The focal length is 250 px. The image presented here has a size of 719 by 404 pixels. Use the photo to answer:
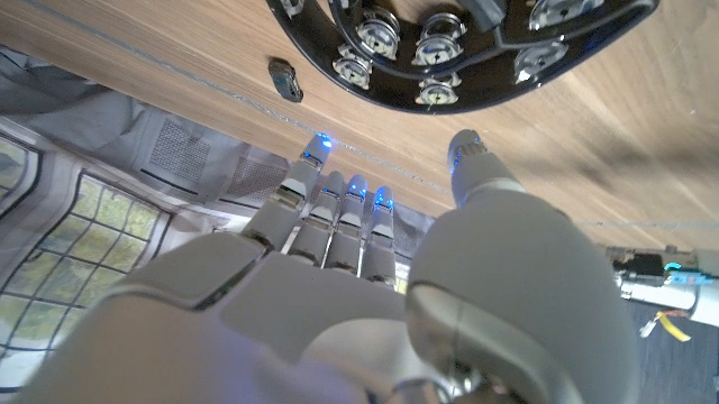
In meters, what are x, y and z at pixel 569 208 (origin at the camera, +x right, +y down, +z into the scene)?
(0.429, -0.005, 0.520)

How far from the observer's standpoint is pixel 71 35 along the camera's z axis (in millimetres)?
387

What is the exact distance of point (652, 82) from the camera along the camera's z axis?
21.5cm

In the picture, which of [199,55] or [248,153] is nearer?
[199,55]

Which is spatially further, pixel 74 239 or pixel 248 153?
pixel 248 153

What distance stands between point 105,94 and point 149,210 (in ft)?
0.851

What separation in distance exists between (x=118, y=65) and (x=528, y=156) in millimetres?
707

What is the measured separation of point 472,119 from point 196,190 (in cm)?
63.7

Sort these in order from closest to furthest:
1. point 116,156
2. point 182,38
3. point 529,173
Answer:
point 182,38 → point 529,173 → point 116,156

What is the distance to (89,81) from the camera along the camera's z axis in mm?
555

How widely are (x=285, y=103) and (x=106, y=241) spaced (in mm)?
480

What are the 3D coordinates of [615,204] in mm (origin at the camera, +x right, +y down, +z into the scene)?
(455, -10, 450)

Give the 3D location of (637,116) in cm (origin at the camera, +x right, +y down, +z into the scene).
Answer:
(27.8, -8.9, 25.3)

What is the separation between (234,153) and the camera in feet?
2.189

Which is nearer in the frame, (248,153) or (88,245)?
(88,245)

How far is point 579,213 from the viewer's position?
0.535 meters

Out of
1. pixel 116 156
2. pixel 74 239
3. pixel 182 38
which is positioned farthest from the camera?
pixel 116 156

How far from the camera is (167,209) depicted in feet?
1.920

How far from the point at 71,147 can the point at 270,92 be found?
18.25 inches

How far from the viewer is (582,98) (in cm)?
24.9

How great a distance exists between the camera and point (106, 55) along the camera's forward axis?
16.49 inches

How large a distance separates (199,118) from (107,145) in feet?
0.633

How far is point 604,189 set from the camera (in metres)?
0.410
